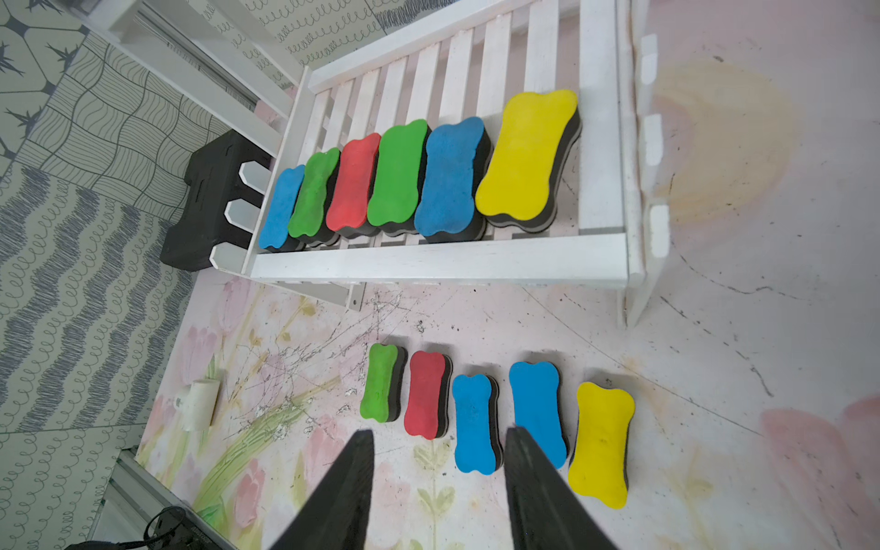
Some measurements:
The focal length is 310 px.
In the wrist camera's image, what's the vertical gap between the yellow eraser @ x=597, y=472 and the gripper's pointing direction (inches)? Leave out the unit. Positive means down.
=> 4.9
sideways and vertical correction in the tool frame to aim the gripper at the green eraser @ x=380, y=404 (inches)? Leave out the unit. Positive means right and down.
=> (-2.2, 6.4)
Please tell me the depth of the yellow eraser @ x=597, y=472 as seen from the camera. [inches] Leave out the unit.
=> 8.3
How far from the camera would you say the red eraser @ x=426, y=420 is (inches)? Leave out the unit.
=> 11.1
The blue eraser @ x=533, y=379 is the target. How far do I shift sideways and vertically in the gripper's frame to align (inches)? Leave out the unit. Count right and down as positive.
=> (3.1, 3.9)
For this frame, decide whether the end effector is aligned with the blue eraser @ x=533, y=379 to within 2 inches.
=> Nope
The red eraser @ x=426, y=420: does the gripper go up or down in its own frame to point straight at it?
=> down
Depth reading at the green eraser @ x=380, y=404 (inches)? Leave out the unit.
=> 12.1
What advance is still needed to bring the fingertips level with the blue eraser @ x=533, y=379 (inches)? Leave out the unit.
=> 4.9
